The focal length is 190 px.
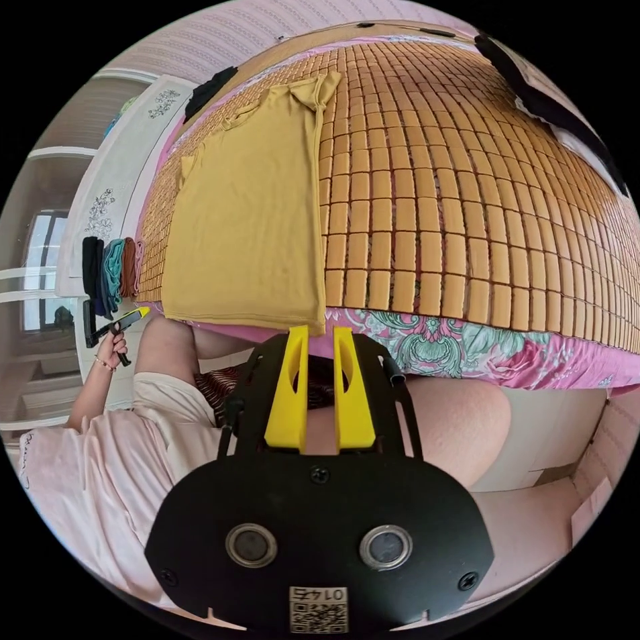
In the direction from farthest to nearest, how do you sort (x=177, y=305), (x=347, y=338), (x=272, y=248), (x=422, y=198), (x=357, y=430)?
1. (x=177, y=305)
2. (x=272, y=248)
3. (x=422, y=198)
4. (x=347, y=338)
5. (x=357, y=430)

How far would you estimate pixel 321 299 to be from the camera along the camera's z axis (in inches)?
7.23

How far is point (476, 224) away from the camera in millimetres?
118

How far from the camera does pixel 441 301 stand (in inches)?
5.40

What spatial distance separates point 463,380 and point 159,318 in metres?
0.648

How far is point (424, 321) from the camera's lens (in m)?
0.148

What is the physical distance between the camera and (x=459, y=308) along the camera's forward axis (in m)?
0.130

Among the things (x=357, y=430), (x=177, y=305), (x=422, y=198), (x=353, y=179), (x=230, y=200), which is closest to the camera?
(x=357, y=430)

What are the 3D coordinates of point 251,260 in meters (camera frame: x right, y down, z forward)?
(-0.088, -0.076, 0.226)

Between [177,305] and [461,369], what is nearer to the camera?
[461,369]

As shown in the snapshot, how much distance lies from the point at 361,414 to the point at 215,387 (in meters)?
0.367

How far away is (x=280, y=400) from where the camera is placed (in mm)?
70

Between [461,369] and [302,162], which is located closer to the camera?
[461,369]

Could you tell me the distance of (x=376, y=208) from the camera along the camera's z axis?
158 mm

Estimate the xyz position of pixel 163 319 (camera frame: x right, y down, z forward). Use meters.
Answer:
(-0.424, -0.005, 0.407)

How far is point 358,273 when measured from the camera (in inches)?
6.63

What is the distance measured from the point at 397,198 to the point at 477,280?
103 mm

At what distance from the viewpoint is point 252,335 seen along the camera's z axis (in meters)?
0.262

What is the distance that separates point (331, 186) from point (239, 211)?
0.147 metres

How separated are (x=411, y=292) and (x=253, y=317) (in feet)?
0.597

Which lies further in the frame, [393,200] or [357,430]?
[393,200]

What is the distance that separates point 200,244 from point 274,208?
0.176 m

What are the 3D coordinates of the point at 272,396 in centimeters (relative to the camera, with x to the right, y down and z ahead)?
(-2.0, 3.1, 7.2)
